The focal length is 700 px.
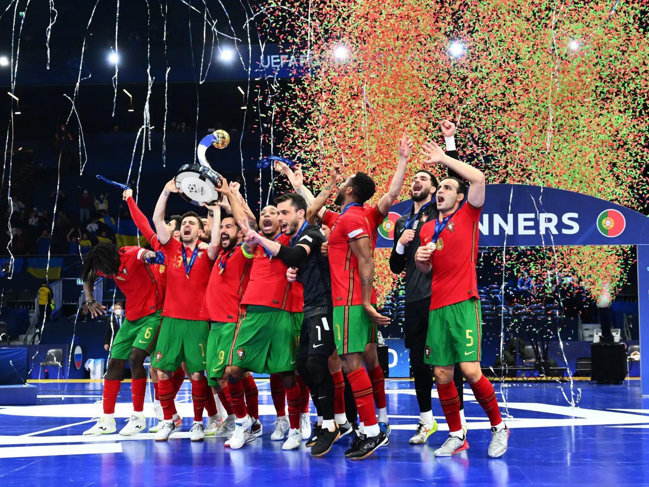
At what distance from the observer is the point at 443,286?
549 centimetres

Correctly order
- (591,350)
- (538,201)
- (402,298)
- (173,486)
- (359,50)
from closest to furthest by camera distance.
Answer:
(173,486) → (538,201) → (591,350) → (402,298) → (359,50)

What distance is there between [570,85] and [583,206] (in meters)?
14.6

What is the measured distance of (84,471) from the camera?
190 inches

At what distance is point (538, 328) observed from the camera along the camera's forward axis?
16818 mm

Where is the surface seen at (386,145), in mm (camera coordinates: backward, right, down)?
(-23006, 2036, -3205)

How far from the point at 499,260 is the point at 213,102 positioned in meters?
11.6

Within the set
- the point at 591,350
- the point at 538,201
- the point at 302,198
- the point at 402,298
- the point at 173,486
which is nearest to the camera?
the point at 173,486

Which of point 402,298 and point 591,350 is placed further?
point 402,298

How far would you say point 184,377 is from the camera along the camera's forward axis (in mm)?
7267

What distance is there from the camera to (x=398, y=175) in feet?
19.2

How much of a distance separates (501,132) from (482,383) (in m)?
19.8

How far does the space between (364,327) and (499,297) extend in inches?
577

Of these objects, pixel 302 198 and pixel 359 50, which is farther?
pixel 359 50

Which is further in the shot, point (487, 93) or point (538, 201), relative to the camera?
point (487, 93)

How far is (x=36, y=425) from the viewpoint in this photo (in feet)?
26.1

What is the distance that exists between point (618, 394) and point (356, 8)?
16.2m

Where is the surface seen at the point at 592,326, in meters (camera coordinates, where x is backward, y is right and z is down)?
(-18.38, 7.01, 2.18)

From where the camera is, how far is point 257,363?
589 centimetres

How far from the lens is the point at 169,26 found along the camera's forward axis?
23.9 meters

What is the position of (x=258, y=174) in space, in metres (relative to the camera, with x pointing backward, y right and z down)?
(-24.07, -2.27, -2.36)

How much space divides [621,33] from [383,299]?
12306 mm

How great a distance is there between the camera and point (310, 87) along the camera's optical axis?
76.7 feet
